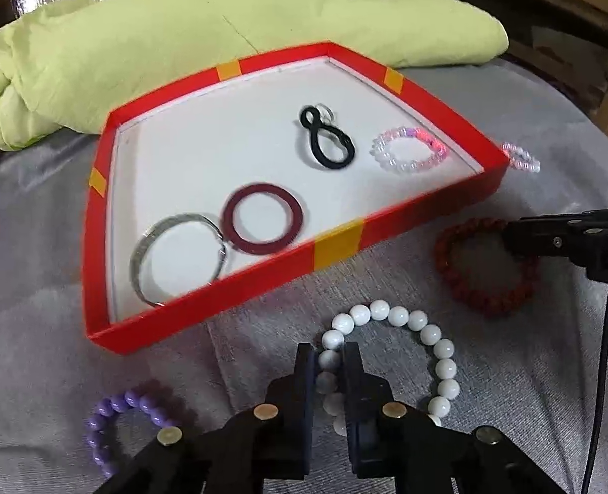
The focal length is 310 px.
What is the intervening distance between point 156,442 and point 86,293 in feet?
0.367

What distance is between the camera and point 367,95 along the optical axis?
0.264 meters

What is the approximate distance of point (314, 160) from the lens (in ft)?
0.677

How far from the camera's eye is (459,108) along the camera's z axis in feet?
0.899

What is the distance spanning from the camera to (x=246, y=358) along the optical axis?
0.133m

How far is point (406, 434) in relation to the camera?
0.064 metres

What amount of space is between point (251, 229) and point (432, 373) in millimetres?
122

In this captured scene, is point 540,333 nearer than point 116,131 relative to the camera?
Yes

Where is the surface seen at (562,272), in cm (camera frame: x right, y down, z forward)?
(16.0, 1.2, 14.2)

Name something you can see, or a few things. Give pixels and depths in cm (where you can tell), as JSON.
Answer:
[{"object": "maroon ring", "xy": [263, 219]}, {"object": "red tray", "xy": [200, 302], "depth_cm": 13.6}, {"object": "small pink bracelet", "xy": [521, 161]}, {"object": "white bead bracelet", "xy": [444, 365]}, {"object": "purple bead bracelet", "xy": [122, 410]}, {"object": "dark red bead bracelet", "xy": [489, 299]}]

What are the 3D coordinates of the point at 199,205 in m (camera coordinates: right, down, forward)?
(-0.068, -0.028, 0.193)

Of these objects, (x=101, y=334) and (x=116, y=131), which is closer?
(x=101, y=334)

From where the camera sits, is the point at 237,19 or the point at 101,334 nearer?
the point at 101,334

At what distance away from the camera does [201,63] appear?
28.5cm

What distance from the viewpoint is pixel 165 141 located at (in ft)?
0.821

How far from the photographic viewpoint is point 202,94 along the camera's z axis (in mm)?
297

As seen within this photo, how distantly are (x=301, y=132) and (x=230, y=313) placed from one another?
0.493 ft

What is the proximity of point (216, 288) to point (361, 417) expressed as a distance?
85 mm
